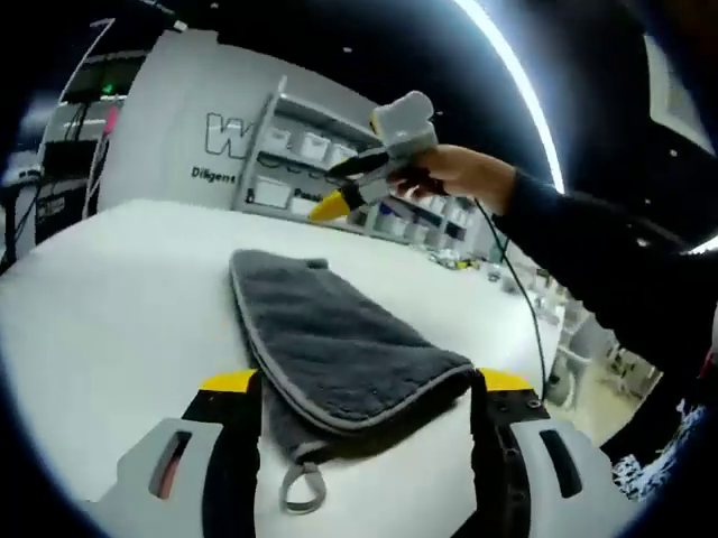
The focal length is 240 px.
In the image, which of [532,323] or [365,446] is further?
[532,323]

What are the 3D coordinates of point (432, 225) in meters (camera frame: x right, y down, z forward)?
(1.314, -0.810, 4.349)

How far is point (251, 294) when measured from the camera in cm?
23.0

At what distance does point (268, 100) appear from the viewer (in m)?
2.09

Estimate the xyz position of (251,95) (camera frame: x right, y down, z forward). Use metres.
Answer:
(-1.246, -1.942, 1.952)

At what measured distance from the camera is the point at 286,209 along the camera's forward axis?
7.963 feet

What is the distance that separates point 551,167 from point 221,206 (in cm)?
450.9

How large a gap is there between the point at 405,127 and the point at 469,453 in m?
0.31

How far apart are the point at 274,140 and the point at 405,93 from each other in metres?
1.91

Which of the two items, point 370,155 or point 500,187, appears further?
point 370,155

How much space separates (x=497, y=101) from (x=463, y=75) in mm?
585

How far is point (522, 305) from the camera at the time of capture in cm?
82.4

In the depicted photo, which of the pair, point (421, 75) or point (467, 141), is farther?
point (467, 141)

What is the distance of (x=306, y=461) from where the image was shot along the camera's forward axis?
0.10 metres

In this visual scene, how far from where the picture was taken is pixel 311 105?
6.159 feet

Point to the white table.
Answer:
(112,291)

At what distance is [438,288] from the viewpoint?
0.65 meters

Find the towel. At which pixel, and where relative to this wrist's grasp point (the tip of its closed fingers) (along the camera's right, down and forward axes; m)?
(337,348), offset (-0.016, 0.008, 0.044)

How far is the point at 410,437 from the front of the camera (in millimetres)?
139
